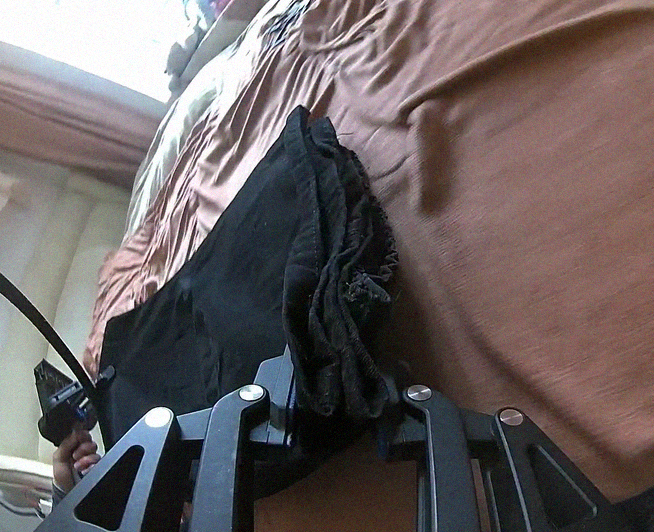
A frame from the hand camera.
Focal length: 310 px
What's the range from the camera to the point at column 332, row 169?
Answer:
13.1 cm
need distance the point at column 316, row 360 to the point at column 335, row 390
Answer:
1.2 cm
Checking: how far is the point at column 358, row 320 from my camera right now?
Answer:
9.2 cm
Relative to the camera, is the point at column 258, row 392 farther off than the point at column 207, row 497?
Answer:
yes
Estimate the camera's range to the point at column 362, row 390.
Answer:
7.9 cm
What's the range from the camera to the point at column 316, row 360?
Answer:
8.8 cm
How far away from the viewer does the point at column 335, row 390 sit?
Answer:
7.9 cm
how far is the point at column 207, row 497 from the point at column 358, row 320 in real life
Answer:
6.4 cm
